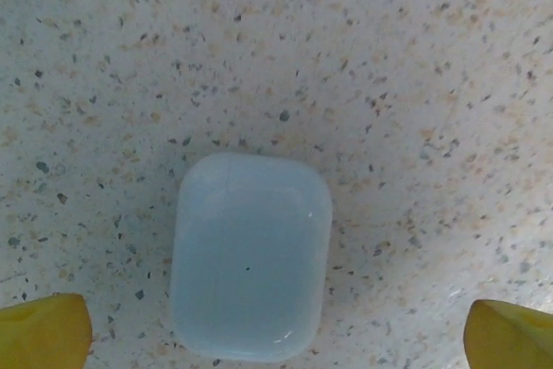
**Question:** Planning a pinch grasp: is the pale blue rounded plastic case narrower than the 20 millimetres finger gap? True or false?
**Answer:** false

